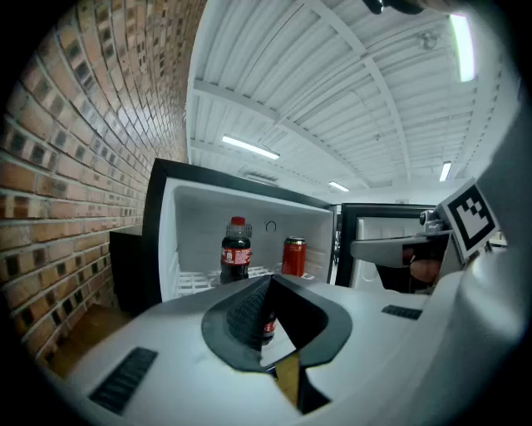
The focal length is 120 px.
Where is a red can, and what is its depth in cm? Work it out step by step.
Pixel: (293, 256)
Edges: (282, 255), (305, 257)
Apparent span = sqrt((305 - 282)^2 + (257 - 255)^2) = 23 px
Actual span: about 6.2 cm
Distance = focal length * actual span / apparent span = 120 * 6.2 / 23 = 32.3 cm
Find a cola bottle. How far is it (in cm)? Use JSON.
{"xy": [234, 253], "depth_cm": 22.7}
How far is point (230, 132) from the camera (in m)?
2.118
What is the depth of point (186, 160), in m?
2.212
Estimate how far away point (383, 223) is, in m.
0.247
